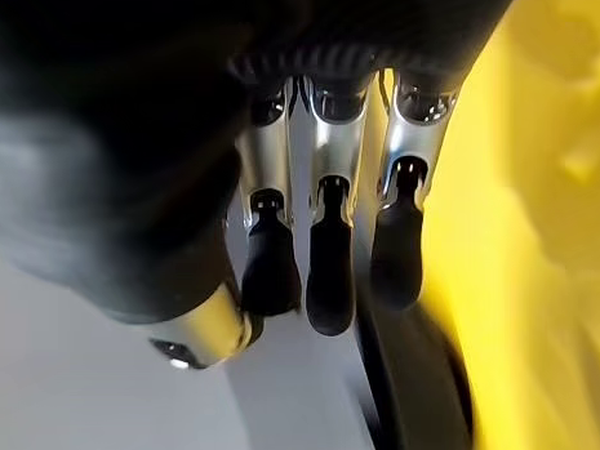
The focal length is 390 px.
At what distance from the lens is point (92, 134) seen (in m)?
0.06

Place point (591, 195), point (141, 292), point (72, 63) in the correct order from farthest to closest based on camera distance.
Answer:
point (591, 195) > point (141, 292) > point (72, 63)

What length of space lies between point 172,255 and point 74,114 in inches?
1.27

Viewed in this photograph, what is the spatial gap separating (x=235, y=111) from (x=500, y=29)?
0.20 metres

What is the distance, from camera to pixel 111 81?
54 mm

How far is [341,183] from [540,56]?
14.1 cm

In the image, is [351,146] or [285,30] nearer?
[285,30]

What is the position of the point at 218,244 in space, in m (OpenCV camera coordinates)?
(-0.018, 0.004, 0.086)

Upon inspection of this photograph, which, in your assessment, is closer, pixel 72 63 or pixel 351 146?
pixel 72 63

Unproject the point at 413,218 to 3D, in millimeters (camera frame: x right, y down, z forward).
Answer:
(35, -2, 122)

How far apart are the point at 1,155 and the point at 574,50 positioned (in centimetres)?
21.8

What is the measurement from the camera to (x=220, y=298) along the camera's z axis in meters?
0.10

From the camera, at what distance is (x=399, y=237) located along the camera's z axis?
121 mm

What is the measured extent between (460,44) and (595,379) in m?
0.19

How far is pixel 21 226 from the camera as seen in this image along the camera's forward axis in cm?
6.7

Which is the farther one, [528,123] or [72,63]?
[528,123]

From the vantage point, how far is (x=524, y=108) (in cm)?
20.9

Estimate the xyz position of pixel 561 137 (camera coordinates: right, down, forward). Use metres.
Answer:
(0.126, -0.042, 0.193)

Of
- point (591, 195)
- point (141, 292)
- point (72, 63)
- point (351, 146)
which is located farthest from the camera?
point (591, 195)

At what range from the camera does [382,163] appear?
12.2 cm

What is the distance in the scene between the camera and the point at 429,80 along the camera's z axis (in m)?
0.10

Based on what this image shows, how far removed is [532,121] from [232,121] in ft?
0.64

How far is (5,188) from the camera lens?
6.1 cm
